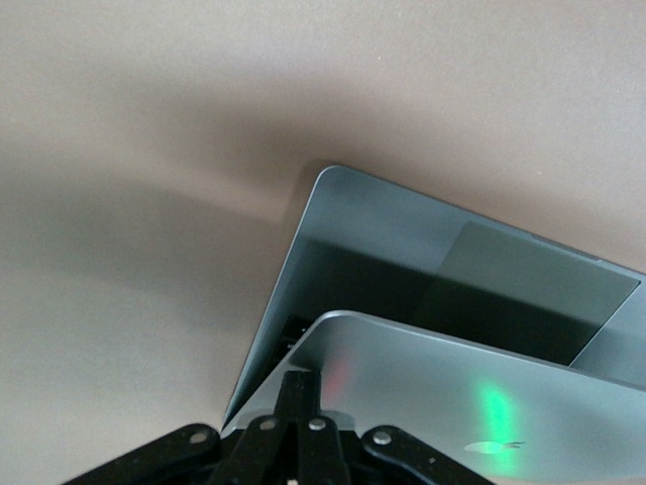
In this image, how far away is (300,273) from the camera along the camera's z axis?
0.217 m

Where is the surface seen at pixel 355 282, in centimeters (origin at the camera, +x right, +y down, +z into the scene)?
(1.7, 2.0, 22.3)

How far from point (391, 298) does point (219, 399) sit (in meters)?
0.137

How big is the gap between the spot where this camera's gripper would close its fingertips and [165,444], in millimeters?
68

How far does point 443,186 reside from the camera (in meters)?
0.205

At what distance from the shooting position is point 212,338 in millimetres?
238

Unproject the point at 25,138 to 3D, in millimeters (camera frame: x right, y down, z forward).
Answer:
(-133, -48, 171)

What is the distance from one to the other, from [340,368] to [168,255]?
109 mm

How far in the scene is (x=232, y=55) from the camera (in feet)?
0.539

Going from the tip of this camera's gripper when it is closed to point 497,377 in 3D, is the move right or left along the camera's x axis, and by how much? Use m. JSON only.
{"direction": "right", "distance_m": 0.087}

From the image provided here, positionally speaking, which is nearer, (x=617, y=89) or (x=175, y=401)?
(x=617, y=89)

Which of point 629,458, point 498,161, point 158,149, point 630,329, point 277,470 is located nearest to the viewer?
point 277,470

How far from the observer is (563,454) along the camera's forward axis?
235 millimetres

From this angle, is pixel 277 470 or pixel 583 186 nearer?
pixel 277 470

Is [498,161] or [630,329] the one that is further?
[630,329]

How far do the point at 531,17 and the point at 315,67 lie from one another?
0.318ft

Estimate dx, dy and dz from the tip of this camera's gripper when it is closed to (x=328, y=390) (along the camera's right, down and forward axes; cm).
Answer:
(1.1, 0.4, 1.5)

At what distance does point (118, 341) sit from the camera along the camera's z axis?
0.231m

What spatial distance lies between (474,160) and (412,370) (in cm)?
10.9

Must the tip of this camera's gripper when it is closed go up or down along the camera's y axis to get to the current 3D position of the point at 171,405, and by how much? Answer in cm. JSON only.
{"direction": "down", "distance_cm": 4.5}

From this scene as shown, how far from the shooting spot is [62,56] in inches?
6.20

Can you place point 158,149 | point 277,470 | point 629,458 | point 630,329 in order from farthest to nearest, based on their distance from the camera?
point 630,329 > point 629,458 > point 158,149 > point 277,470

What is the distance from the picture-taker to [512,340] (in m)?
0.260

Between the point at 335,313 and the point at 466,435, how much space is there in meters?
0.128

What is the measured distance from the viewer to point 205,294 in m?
0.222

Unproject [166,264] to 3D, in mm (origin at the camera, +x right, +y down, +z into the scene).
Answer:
(-86, 9, 210)

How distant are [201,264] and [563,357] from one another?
25.4cm
